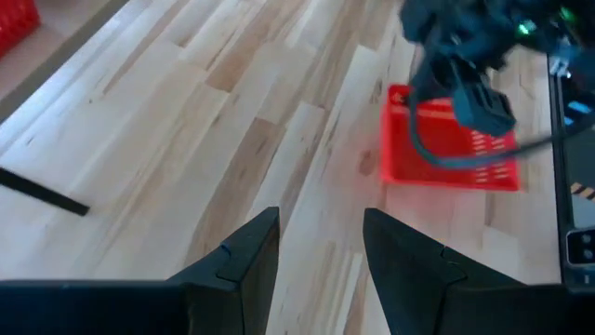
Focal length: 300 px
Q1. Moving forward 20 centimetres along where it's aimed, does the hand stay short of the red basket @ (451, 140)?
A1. yes

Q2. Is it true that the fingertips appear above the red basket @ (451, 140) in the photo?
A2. no

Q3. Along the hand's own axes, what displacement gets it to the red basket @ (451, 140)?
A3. right by 18.6 centimetres, down by 4.1 centimetres, forward by 28.5 centimetres

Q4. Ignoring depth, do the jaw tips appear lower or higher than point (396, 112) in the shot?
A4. lower

